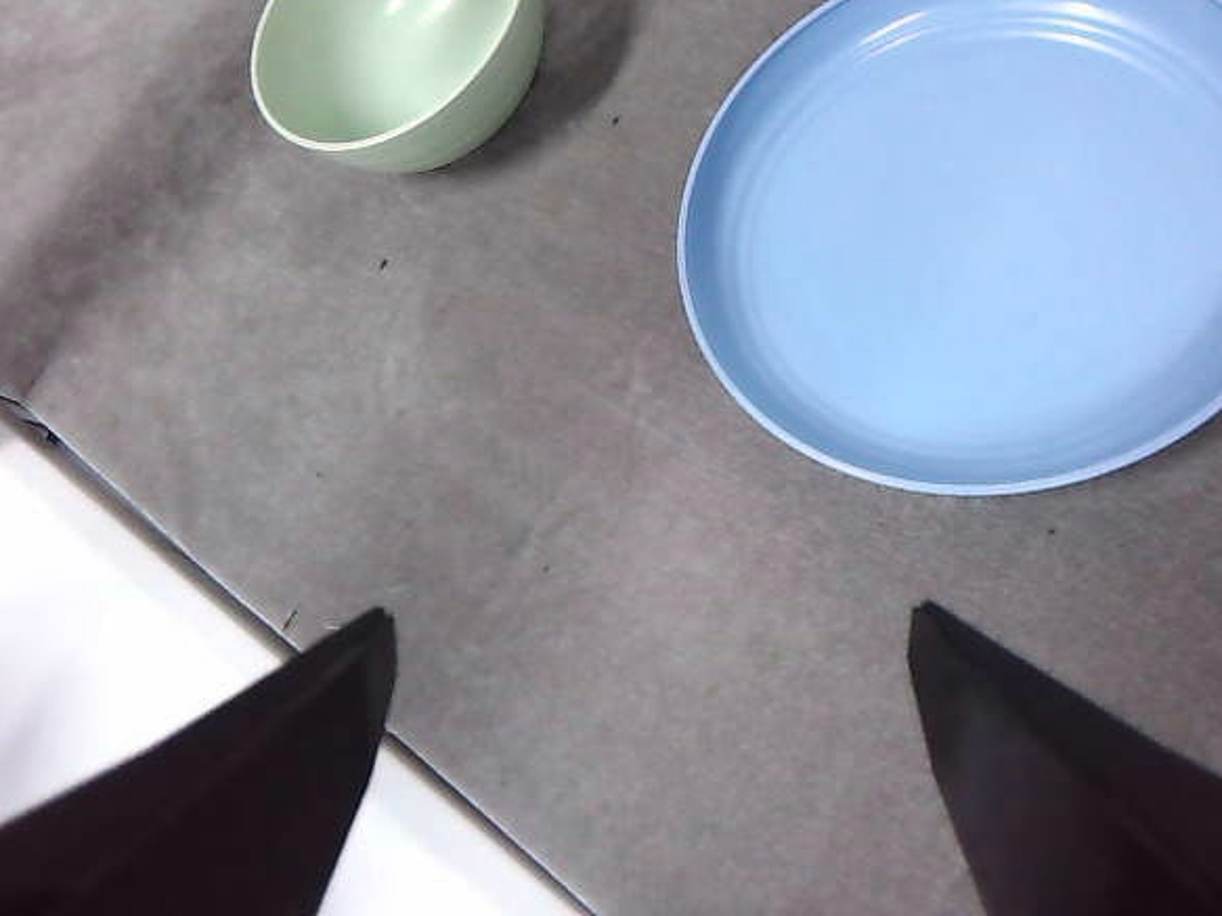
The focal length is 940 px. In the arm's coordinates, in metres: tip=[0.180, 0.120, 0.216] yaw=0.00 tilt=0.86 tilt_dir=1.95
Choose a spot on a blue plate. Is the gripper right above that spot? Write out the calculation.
Blue plate: pixel (992, 235)
Going straight down, the gripper lands at: (903, 745)
Offset right in the picture ≈ 0.048 m
Offset up in the picture ≈ 0.166 m
Picture right, in the arm's axes = (cos(yaw), sin(yaw)) = (cos(0.00), sin(0.00)) = (1.000, 0.000)
Picture up, in the arm's axes = (-sin(yaw), cos(yaw)) = (0.000, 1.000)
Move = offset right × picture right + offset up × picture up = 0.048 × (1.000, 0.000) + 0.166 × (0.000, 1.000) = (0.048, 0.166) m
Target = tip + move = (0.180, 0.120) + (0.048, 0.166) = (0.228, 0.286) m
Length of the move = √(0.048² + 0.166²) = 0.173 m
Lined up (within 0.02 m)? 0.173 ≥ 0.02, so no
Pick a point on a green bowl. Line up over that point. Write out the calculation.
Green bowl: pixel (399, 30)
Going straight down, the gripper lands at: (903, 745)
Offset right in the picture ≈ -0.209 m
Offset up in the picture ≈ 0.338 m
Picture right, in the arm's axes = (cos(yaw), sin(yaw)) = (cos(0.00), sin(0.00)) = (1.000, 0.000)
Picture up, in the arm's axes = (-sin(yaw), cos(yaw)) = (0.000, 1.000)
Move = offset right × picture right + offset up × picture up = -0.209 × (1.000, 0.000) + 0.338 × (0.000, 1.000) = (-0.209, 0.338) m
Target = tip + move = (0.180, 0.120) + (-0.209, 0.338) = (-0.029, 0.458) m
Length of the move = √((-0.209)² + 0.338²) = 0.397 m
Lined up already (within 0.02 m)? 0.397 ≥ 0.02, so no
